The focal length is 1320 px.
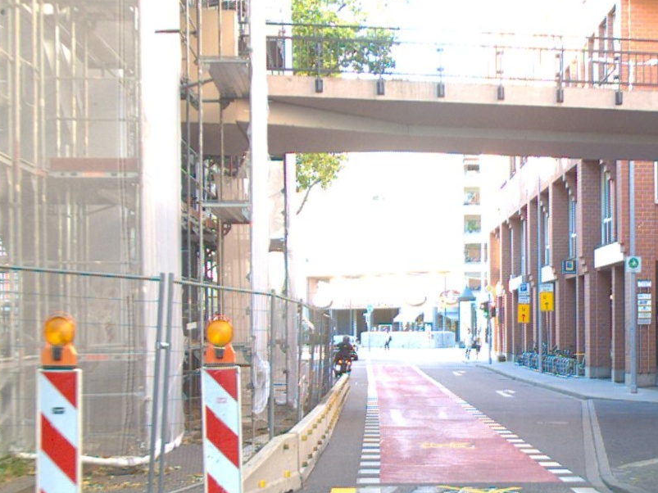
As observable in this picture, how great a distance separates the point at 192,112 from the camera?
2326cm

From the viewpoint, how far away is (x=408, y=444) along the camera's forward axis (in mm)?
19987

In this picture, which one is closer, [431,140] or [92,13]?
[92,13]

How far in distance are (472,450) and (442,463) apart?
89.3 inches

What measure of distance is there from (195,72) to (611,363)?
87.3ft

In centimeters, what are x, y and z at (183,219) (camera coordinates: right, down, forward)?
(-220, -38, 2085)

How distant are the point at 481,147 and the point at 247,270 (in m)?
4.94

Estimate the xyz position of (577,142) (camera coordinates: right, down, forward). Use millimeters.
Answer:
(4535, -1827, 24102)

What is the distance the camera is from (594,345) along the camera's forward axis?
46.2 m

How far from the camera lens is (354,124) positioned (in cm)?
2388

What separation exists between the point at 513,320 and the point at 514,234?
4465 millimetres

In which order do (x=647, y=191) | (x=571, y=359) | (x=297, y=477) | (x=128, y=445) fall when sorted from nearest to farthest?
(x=297, y=477)
(x=128, y=445)
(x=647, y=191)
(x=571, y=359)

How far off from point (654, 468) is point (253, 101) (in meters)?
7.95

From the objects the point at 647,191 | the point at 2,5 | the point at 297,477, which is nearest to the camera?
the point at 297,477

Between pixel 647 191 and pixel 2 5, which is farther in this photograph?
pixel 647 191

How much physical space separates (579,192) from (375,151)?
22.5 meters

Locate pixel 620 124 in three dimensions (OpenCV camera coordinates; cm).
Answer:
(525, -211, 2364)

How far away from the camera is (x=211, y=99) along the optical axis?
76.5 ft

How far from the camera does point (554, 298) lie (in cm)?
5360

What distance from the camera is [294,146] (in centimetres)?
2561

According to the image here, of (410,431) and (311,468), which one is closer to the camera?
(311,468)

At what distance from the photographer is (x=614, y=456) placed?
57.4 feet

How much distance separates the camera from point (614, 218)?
43040 mm
